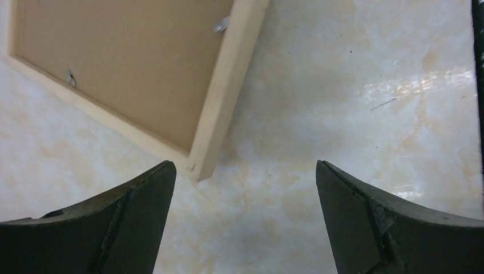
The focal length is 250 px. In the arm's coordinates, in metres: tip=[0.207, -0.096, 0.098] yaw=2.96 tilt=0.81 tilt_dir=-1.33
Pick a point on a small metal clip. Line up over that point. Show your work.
Small metal clip: pixel (219, 25)
Where the gripper would land: (283, 145)
Error right in the picture ~ -0.054 m
Error up in the picture ~ 0.105 m
Picture right, in the arm's axes = (cos(yaw), sin(yaw)) = (cos(2.96), sin(2.96)) = (-0.984, 0.181)
Picture up, in the arm's axes = (-sin(yaw), cos(yaw)) = (-0.181, -0.984)
Move = error right * picture right + error up * picture up = -0.054 * (-0.984, 0.181) + 0.105 * (-0.181, -0.984) = (0.034, -0.113) m
Goal = tip + move = (0.207, -0.096) + (0.034, -0.113) = (0.241, -0.209) m
Length of the move = sqrt(0.034**2 + (-0.113)**2) = 0.118 m
Lined up to begin with (within 0.02 m)? 0.118 >= 0.02, so no
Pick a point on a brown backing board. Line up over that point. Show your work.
Brown backing board: pixel (136, 48)
Where the gripper would land: (283, 145)
Error right in the picture ~ -0.150 m
Error up in the picture ~ 0.093 m
Picture right, in the arm's axes = (cos(yaw), sin(yaw)) = (cos(2.96), sin(2.96)) = (-0.984, 0.181)
Picture up, in the arm's axes = (-sin(yaw), cos(yaw)) = (-0.181, -0.984)
Move = error right * picture right + error up * picture up = -0.150 * (-0.984, 0.181) + 0.093 * (-0.181, -0.984) = (0.131, -0.119) m
Goal = tip + move = (0.207, -0.096) + (0.131, -0.119) = (0.338, -0.215) m
Length of the move = sqrt(0.131**2 + (-0.119)**2) = 0.177 m
Lined up to begin with (within 0.02 m)? 0.177 >= 0.02, so no
